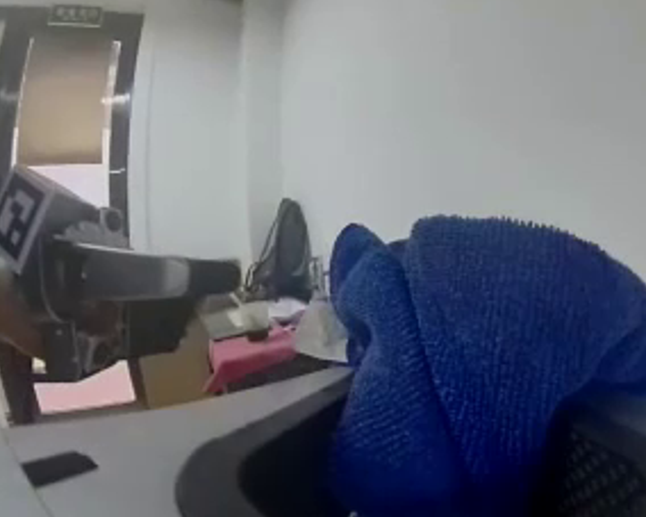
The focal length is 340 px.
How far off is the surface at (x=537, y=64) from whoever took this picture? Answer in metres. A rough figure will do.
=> It's about 0.44 m away.
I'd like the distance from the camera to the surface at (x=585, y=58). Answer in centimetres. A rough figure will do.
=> Roughly 36 cm from the viewpoint.
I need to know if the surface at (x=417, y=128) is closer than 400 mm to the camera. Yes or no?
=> No
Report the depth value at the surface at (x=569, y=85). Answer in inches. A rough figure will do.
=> That's 16 in.
